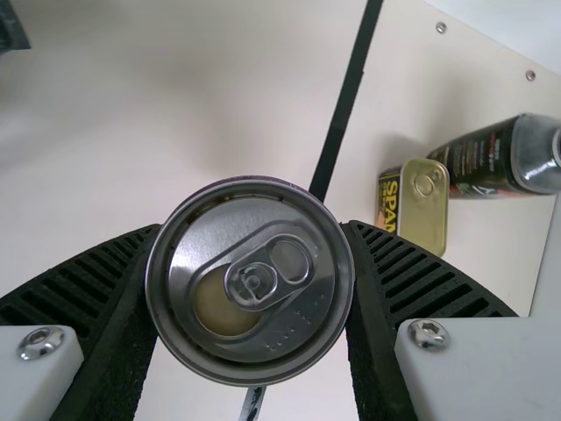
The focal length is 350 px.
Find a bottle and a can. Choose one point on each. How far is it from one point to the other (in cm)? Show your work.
Bottle: at (509, 158), depth: about 28.1 cm
Can: at (250, 269), depth: about 9.0 cm
Gap in the image plane: about 20.5 cm
Depth gap = 28.1 - 9.0 = 19.1 cm
Straight-line distance = sqrt(gap in the image plane^2 + depth gap^2) = sqrt(20.5^2 + 19.1^2) = 28.0 cm
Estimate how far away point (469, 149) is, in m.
0.324
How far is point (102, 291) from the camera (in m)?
0.084
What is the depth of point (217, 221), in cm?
9.4
